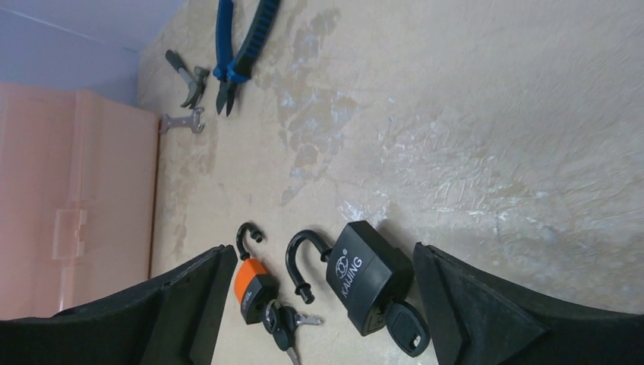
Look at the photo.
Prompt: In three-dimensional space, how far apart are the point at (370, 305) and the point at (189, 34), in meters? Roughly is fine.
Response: ~0.50 m

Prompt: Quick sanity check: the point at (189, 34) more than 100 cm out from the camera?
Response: No

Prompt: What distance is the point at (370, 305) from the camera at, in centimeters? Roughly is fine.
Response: ~19 cm

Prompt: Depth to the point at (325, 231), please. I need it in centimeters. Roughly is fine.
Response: ~26 cm

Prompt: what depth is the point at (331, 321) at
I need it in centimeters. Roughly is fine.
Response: ~25 cm

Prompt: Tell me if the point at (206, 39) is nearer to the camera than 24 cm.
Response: No

